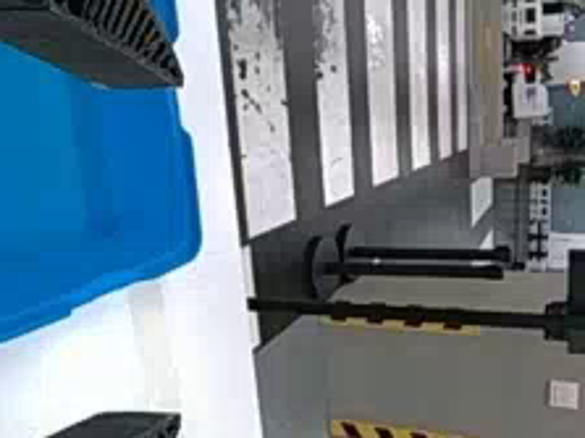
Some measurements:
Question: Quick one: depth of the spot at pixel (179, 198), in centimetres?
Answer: Depth: 55.4 cm.

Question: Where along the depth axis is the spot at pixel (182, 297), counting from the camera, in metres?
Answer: Approximately 0.665 m.

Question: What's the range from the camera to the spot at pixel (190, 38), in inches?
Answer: 26.7 in from the camera.

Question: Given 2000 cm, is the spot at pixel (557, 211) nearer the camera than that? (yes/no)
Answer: yes

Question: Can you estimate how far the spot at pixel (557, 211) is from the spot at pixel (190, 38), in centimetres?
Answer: Somewhere around 1367.6 cm.

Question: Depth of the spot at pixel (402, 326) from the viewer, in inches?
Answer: Maybe 104.0 in.

